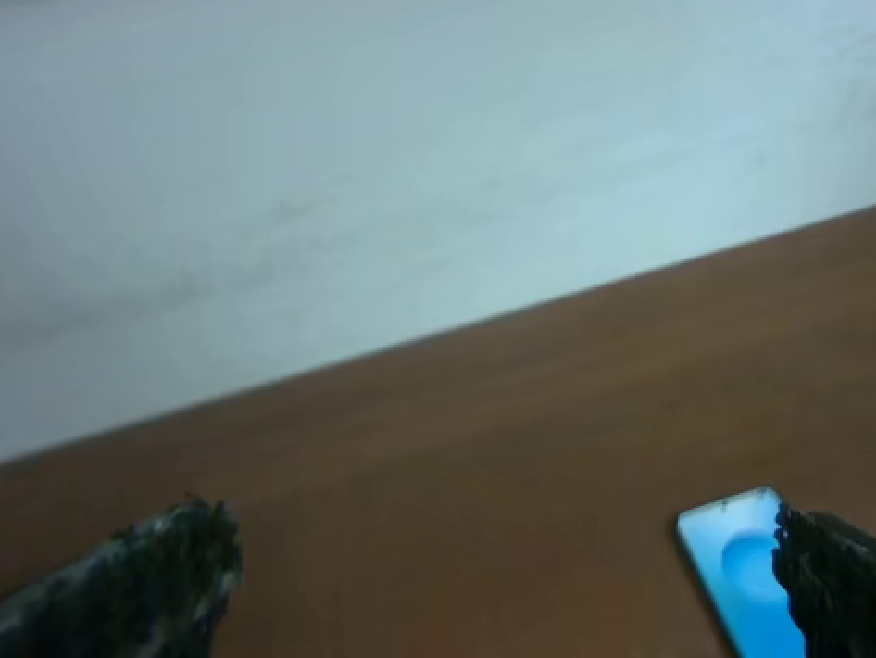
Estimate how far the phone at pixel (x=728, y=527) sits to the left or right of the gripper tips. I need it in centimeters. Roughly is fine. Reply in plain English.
For the fingers to line up with the phone at pixel (x=728, y=527), the hand should shift 14 centimetres to the right.

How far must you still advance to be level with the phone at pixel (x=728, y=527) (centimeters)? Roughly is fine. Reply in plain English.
Looking down the gripper's axis, the fingertips are behind the phone at pixel (x=728, y=527) by 24 centimetres.

